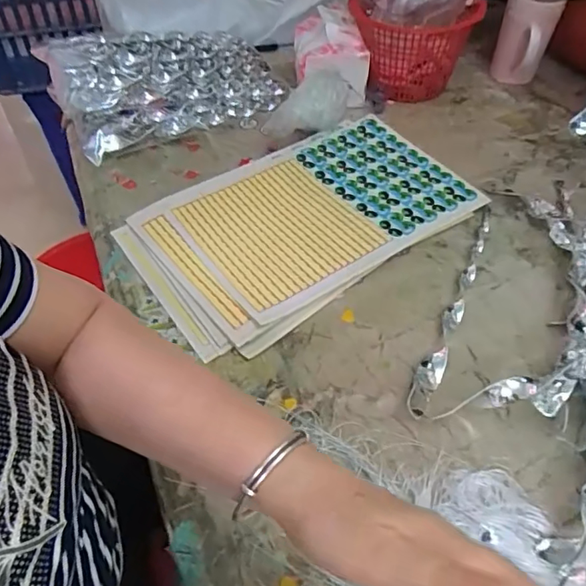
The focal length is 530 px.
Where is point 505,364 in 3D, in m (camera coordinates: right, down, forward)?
(0.196, 0.065, 0.484)

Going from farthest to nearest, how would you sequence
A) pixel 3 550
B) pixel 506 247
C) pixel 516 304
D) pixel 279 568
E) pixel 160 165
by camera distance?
pixel 160 165 → pixel 506 247 → pixel 516 304 → pixel 279 568 → pixel 3 550

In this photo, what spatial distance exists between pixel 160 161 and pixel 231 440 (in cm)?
48.9

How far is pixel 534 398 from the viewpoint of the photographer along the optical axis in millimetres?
436

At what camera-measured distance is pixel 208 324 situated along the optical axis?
0.512 m

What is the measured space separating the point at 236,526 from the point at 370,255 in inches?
11.75

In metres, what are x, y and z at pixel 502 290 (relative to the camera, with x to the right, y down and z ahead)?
(0.219, -0.002, 0.548)

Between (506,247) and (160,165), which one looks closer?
(506,247)

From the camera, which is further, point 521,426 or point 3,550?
point 521,426

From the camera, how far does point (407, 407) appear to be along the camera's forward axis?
1.503 ft

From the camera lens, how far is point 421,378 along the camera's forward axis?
47.5cm

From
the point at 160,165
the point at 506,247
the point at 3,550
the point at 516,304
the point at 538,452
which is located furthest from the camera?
the point at 160,165

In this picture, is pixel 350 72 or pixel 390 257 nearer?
pixel 390 257

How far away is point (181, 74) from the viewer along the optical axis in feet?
2.411

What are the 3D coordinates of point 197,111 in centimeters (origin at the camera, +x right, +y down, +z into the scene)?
(-13.4, -25.4, 73.4)

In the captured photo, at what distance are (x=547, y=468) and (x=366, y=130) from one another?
47.5 centimetres

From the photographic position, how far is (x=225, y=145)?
0.710 meters

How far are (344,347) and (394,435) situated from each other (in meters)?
0.096

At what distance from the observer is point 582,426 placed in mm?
452

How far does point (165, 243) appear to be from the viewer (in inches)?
22.96

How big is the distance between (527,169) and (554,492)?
1.400 ft

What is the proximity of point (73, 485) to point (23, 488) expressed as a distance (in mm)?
46

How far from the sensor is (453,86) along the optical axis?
808mm
